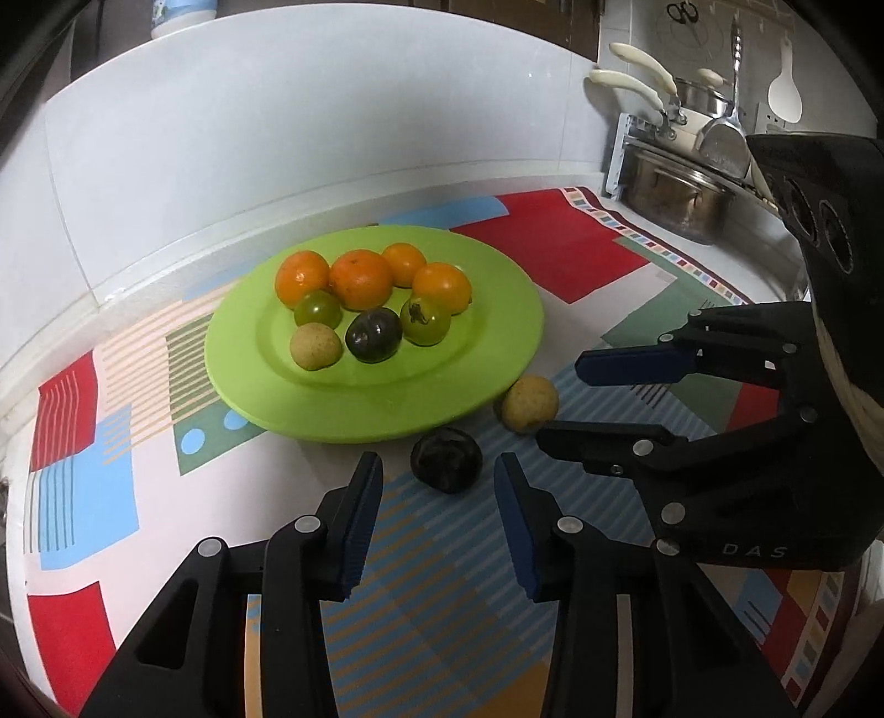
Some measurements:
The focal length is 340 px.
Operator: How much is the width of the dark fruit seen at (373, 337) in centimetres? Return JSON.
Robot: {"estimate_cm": 3.1}
